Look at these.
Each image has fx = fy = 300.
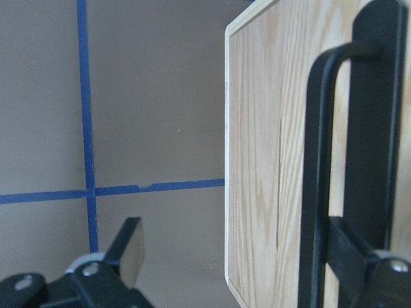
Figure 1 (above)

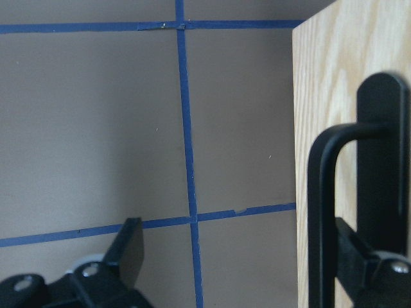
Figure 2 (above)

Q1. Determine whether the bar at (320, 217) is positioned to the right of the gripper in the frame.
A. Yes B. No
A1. A.

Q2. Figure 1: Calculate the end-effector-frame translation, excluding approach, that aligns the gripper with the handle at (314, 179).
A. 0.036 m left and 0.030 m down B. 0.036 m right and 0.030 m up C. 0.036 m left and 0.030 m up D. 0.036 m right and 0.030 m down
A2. B.

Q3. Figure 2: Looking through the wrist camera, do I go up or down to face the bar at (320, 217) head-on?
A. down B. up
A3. B.

